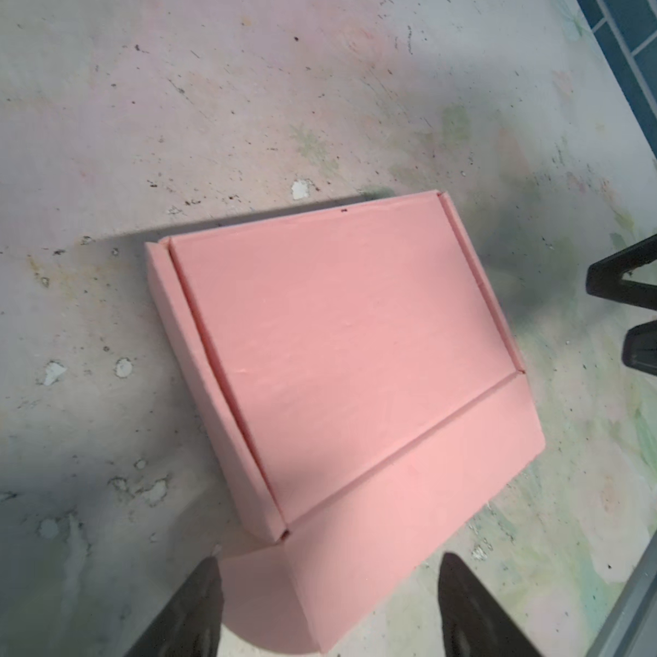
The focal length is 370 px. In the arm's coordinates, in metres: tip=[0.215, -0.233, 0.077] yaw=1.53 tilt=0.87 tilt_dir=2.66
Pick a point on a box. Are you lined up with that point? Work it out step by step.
Box: at (335, 322)
Spot straight below the gripper: (281, 554)
Error right in the image ~ 0.021 m
Error up in the image ~ 0.078 m
Image right, in the arm's axes = (cos(yaw), sin(yaw)) = (cos(1.53), sin(1.53)) = (0.041, 0.999)
Image up, in the arm's axes = (-sin(yaw), cos(yaw)) = (-0.999, 0.041)
Move = error right * image right + error up * image up = 0.021 * (0.041, 0.999) + 0.078 * (-0.999, 0.041) = (-0.077, 0.024) m
Goal = tip + move = (0.215, -0.233) + (-0.077, 0.024) = (0.138, -0.209) m
Length of the move = sqrt((-0.077)**2 + 0.024**2) = 0.081 m
Lined up (within 0.02 m)? 0.081 >= 0.02, so no
